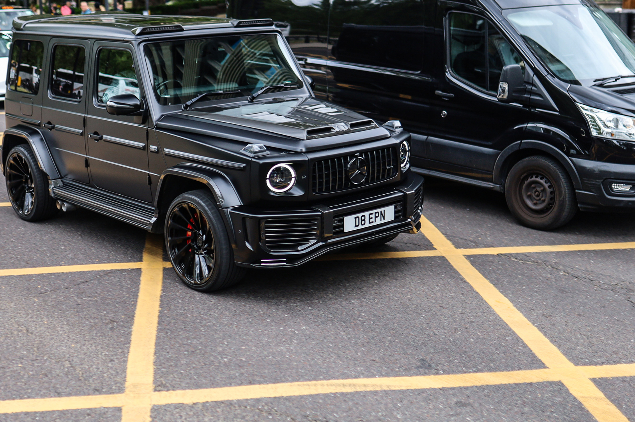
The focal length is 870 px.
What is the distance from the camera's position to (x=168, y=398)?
4546mm

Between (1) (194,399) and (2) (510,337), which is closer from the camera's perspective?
(1) (194,399)

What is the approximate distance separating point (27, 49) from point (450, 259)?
13.9 feet

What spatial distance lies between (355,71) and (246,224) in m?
4.01

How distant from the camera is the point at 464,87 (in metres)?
8.19

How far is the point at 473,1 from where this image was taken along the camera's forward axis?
8054 millimetres

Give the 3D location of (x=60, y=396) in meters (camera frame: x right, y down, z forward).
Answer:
(-1.36, 0.99, 4.56)

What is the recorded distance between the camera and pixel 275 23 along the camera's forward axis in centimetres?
729

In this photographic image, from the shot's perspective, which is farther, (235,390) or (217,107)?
(217,107)

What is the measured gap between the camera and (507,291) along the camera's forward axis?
619cm

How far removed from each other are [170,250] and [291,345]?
4.99 feet

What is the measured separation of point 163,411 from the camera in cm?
441

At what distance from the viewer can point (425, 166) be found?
8633 millimetres

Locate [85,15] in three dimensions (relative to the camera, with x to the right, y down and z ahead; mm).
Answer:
(-2069, -1749, 7621)

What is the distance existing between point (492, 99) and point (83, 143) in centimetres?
364

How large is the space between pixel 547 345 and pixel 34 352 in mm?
3050

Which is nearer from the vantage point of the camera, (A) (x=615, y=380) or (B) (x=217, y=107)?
(A) (x=615, y=380)

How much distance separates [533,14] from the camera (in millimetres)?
8045

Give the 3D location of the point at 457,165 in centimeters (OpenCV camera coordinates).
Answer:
(132, -43, 831)

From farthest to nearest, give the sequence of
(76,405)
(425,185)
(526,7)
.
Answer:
(425,185) → (526,7) → (76,405)

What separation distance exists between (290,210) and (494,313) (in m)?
1.49

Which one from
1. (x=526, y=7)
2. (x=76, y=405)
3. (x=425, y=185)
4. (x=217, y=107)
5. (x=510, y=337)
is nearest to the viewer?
(x=76, y=405)

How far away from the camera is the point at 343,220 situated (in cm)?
593
